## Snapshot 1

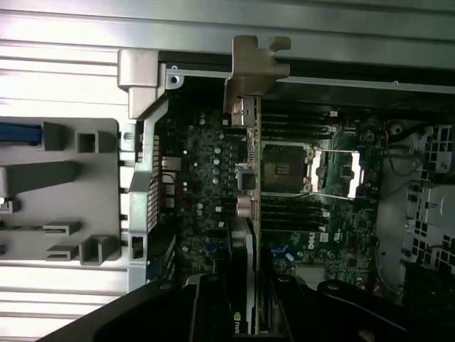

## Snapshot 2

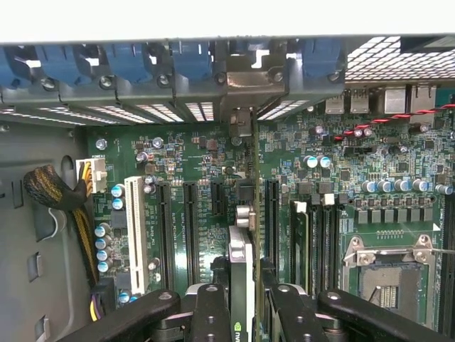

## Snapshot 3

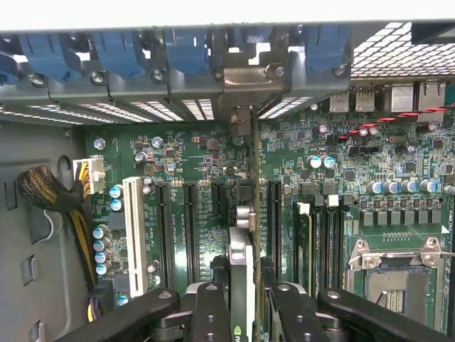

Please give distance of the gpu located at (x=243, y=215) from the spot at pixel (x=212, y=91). ~7.9 centimetres
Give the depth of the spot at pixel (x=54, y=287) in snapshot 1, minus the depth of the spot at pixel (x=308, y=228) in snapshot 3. 24.0 centimetres
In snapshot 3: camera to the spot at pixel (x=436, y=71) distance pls ~15.7 centimetres
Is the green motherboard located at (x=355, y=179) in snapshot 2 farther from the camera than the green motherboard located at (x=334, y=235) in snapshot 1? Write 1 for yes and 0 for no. 0
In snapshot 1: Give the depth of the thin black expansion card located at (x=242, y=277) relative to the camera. ~13.4 centimetres
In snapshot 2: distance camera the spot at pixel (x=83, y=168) ~18.5 centimetres
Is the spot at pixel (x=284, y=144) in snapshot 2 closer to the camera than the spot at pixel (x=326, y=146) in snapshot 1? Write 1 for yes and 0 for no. 1
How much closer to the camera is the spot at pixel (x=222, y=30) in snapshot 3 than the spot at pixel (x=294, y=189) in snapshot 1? 30.4 centimetres
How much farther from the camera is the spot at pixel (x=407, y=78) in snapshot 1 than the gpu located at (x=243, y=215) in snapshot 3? 8.2 centimetres
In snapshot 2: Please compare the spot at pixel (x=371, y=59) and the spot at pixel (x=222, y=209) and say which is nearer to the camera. The spot at pixel (x=371, y=59)
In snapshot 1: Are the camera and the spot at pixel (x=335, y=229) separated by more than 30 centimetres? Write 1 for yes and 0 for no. 1
